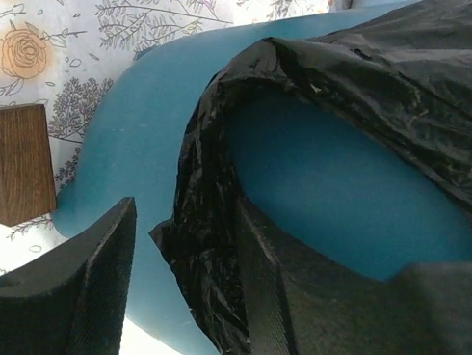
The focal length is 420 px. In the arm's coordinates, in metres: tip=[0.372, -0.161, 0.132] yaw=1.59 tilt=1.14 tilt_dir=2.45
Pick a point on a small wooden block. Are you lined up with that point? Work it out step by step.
Small wooden block: pixel (13, 125)
Spot straight below the gripper: (18, 171)
Gap right in the picture ≈ -0.003 m
Gap up in the picture ≈ 0.023 m
Picture right, in the arm's axes = (cos(yaw), sin(yaw)) = (cos(1.59), sin(1.59)) = (-0.019, 1.000)
Picture up, in the arm's axes = (-sin(yaw), cos(yaw)) = (-1.000, -0.019)
Move = gap right * picture right + gap up * picture up = -0.003 * (-0.019, 1.000) + 0.023 * (-1.000, -0.019) = (-0.023, -0.003) m
Goal = tip + move = (0.372, -0.161) + (-0.023, -0.003) = (0.349, -0.164) m
Length of the move = sqrt((-0.023)^2 + (-0.003)^2) = 0.023 m
Lined up (within 0.02 m)? 0.023 >= 0.02, so no
